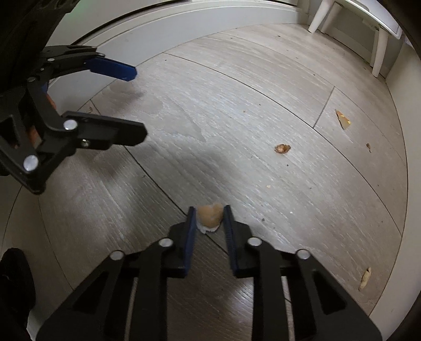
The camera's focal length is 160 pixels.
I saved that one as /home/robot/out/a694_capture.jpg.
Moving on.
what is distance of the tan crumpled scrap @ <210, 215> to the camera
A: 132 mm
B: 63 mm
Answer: A
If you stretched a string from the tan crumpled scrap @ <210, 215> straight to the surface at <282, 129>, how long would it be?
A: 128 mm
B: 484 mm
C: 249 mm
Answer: A
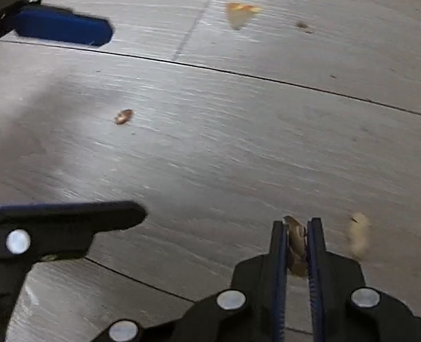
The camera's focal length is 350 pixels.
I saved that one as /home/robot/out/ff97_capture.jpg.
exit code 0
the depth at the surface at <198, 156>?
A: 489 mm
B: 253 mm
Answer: B
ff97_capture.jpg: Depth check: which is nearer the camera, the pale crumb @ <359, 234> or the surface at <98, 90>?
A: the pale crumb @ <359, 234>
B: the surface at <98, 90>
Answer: A
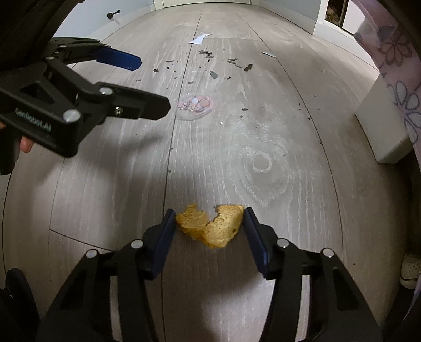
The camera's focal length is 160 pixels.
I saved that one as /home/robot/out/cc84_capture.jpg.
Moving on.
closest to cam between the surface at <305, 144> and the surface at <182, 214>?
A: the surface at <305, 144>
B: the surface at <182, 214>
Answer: B
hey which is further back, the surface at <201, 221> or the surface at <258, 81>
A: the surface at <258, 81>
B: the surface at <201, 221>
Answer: A
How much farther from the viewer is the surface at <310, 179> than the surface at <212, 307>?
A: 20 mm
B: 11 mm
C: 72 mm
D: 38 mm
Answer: D
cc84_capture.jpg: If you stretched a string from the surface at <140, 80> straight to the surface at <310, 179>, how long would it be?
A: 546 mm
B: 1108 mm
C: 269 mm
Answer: C
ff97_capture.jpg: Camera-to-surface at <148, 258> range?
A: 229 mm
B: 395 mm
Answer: A
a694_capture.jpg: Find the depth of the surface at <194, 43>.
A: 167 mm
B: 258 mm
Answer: B
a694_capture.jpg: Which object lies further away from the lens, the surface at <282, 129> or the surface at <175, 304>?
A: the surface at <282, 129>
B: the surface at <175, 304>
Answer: A
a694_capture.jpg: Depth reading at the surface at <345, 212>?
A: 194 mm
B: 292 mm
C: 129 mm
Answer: C
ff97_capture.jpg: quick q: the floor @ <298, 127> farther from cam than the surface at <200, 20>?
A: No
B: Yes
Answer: A
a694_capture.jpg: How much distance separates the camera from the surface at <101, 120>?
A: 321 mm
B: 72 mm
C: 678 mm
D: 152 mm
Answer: B
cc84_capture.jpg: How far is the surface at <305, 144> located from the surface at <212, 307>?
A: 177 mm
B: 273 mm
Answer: A
